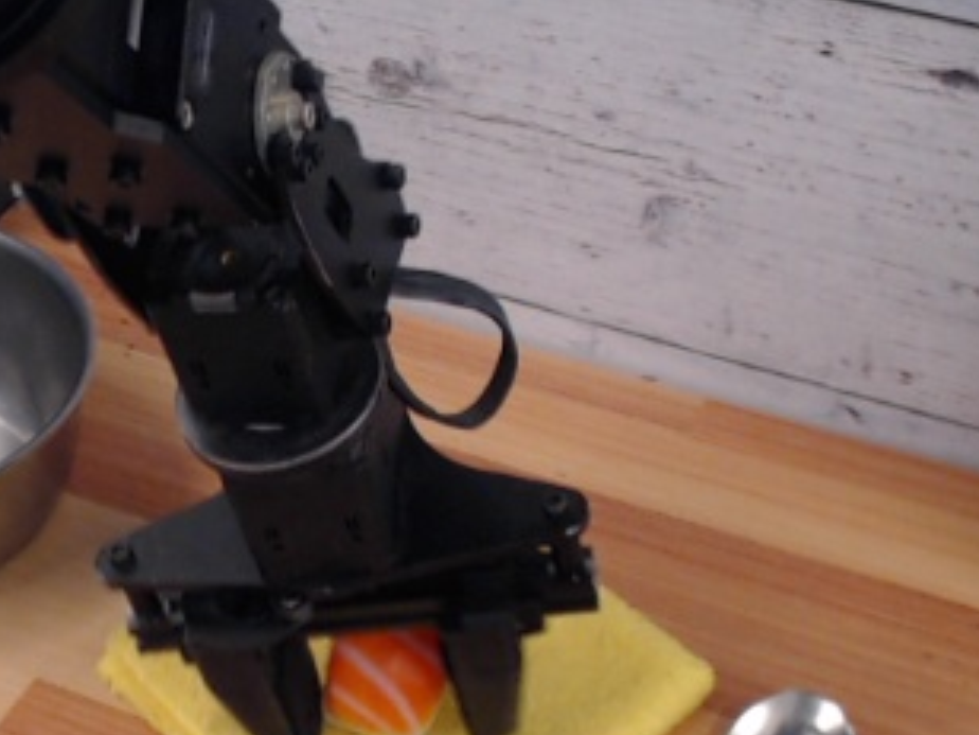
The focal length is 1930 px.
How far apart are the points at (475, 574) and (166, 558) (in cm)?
6.4
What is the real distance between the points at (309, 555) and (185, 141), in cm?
11.9
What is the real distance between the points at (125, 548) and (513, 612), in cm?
8.3
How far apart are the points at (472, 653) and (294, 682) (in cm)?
5.0
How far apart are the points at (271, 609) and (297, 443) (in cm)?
6.8
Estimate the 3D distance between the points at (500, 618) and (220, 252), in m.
0.102
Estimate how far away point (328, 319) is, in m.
0.345
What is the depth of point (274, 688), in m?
0.419
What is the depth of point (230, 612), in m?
0.409
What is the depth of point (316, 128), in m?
0.312
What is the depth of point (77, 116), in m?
0.271
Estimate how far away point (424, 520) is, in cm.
39.2
